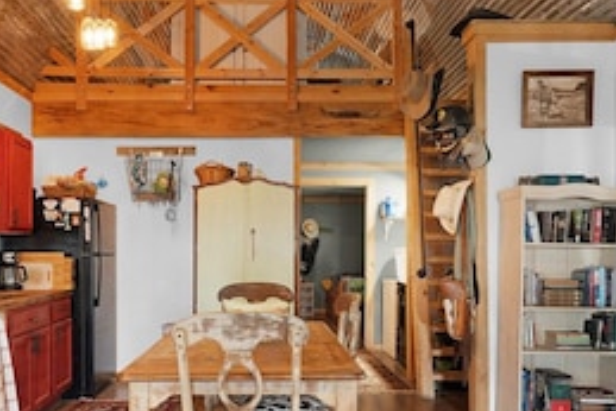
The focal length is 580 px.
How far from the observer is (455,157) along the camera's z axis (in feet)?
14.7

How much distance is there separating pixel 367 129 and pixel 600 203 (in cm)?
224

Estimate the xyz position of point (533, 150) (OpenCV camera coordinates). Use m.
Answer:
(1.47, -0.33, 4.04)

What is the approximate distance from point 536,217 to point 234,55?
372 centimetres

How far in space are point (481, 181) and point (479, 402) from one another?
148 centimetres

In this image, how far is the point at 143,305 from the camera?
18.4ft

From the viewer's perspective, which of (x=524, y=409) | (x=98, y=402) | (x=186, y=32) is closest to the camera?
(x=524, y=409)

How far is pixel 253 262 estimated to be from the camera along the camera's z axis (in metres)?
5.68

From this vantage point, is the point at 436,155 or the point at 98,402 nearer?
the point at 98,402

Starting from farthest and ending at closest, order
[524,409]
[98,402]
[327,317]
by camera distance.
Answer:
[327,317] → [98,402] → [524,409]

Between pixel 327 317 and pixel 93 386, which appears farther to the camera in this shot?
pixel 327 317

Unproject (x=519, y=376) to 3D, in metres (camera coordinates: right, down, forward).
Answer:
(1.28, 1.07, 3.60)

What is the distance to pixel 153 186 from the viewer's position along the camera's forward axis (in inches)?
217

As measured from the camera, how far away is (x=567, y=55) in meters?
4.09

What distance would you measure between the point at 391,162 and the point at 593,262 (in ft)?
14.0

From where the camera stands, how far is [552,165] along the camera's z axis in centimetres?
404

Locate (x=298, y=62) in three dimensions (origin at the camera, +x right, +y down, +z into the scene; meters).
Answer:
(-0.13, -1.32, 5.70)

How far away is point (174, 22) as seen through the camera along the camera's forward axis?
6194 millimetres

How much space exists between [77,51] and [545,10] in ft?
12.6

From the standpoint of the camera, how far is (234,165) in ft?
18.7

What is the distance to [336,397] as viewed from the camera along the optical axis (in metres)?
2.23

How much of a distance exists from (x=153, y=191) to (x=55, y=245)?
1.11 m
